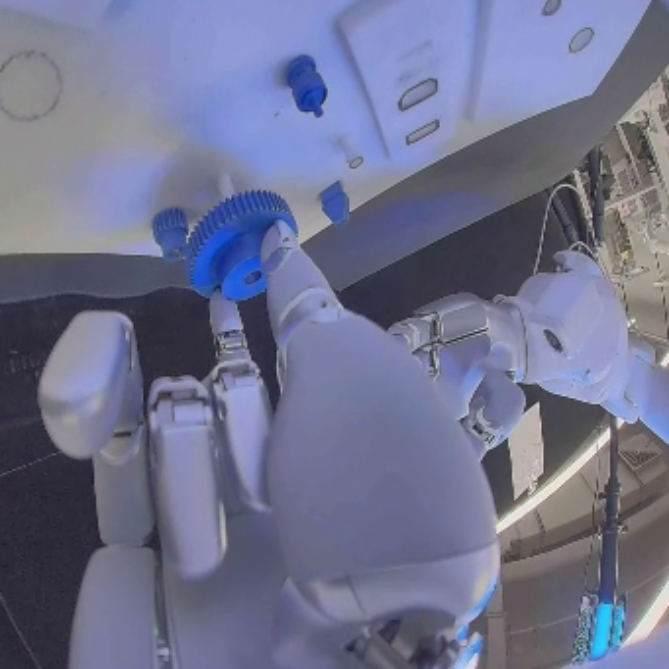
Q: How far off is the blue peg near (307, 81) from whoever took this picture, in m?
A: I'd say 0.087 metres.
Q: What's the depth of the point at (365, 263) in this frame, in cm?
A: The depth is 54.0 centimetres.
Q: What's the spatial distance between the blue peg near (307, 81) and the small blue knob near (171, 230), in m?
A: They're about 0.097 metres apart.
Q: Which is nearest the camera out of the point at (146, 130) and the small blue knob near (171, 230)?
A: The point at (146, 130) is closer.
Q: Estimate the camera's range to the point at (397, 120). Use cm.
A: About 13.6 centimetres.
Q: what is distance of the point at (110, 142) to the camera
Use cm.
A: It's 7.0 centimetres away.
